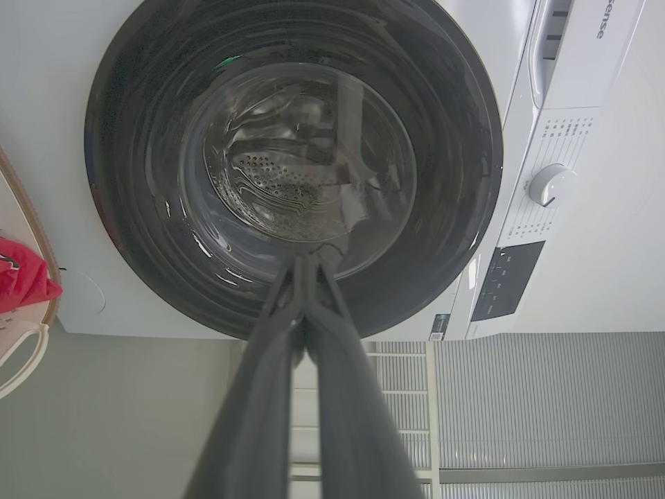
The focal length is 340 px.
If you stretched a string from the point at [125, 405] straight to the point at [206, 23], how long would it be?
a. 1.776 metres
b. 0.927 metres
b

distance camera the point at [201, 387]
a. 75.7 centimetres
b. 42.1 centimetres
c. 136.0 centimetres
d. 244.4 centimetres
c

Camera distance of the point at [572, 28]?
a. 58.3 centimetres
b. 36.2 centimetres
b

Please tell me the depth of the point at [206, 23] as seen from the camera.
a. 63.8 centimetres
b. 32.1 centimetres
b

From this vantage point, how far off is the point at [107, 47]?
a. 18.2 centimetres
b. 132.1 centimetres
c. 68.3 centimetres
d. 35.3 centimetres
d

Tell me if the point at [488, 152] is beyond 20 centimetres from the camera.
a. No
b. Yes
b

